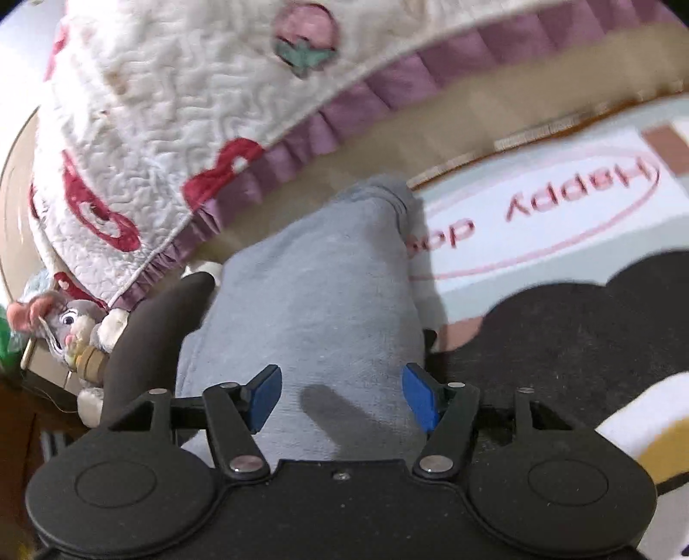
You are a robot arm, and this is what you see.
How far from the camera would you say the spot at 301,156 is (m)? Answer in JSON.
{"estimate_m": 0.333}
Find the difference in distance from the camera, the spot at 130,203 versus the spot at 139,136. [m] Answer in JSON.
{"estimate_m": 0.100}
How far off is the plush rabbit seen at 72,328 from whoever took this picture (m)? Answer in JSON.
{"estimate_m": 0.622}
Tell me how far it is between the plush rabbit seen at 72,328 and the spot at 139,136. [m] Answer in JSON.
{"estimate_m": 0.601}
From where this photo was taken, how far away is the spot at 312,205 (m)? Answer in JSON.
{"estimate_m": 0.403}
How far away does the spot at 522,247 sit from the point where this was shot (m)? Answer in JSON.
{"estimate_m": 0.215}
